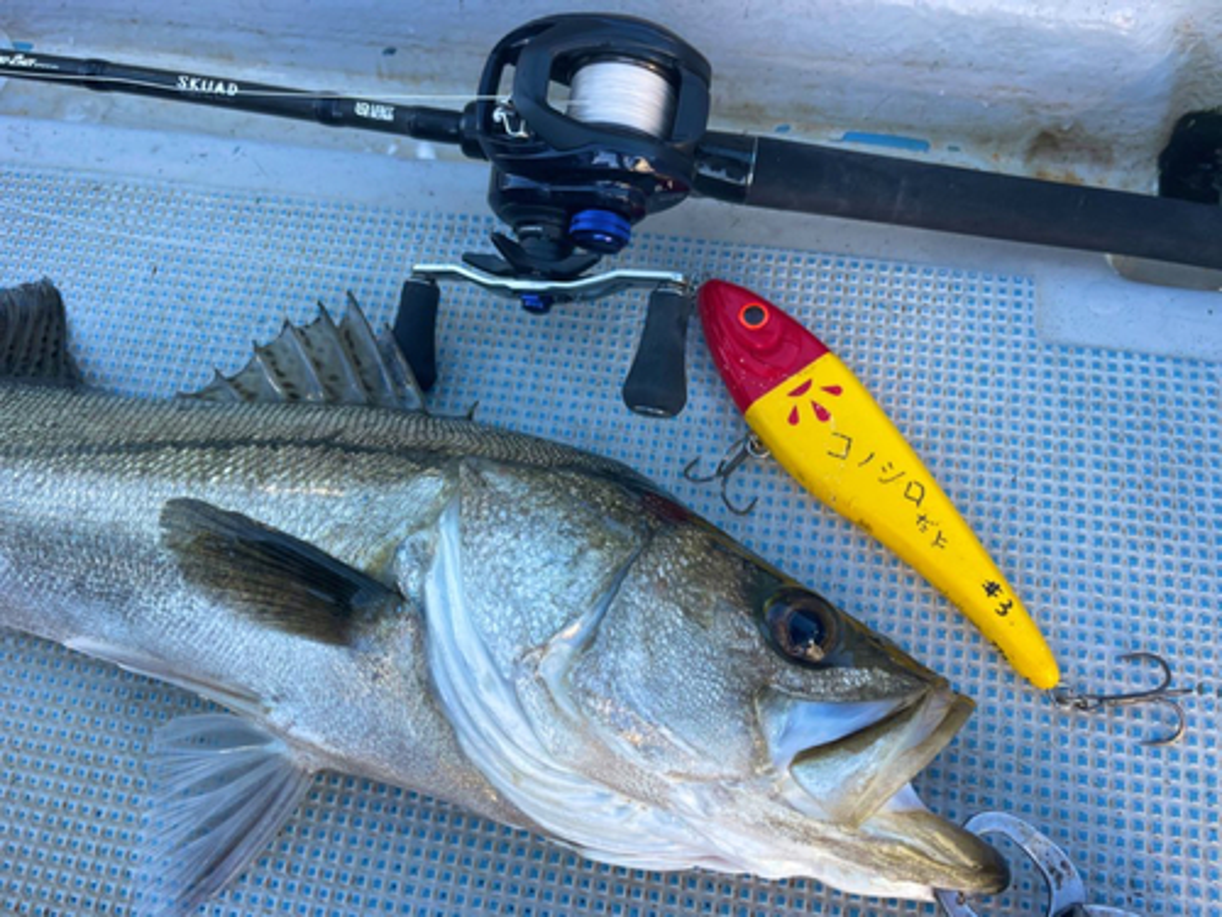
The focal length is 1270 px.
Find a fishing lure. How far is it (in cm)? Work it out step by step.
Location: (861, 463)
Endpoints: (700, 292), (1057, 683)
Apparent span = sqrt((1057 - 700)^2 + (683 - 292)^2) = 529 px
Actual span ≈ 18.7 cm
Depth = focal length * actual span / apparent span = 1270 * 18.7 / 529 = 44.9 cm
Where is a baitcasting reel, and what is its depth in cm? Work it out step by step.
Location: (582, 182)
Endpoints: (607, 15), (626, 402)
Apparent span = sqrt((626 - 607)^2 + (402 - 15)^2) = 387 px
Actual span ≈ 12.6 cm
Depth = focal length * actual span / apparent span = 1270 * 12.6 / 387 = 41.3 cm
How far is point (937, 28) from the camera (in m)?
0.50
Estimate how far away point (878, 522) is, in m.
0.44
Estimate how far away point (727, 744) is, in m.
0.34
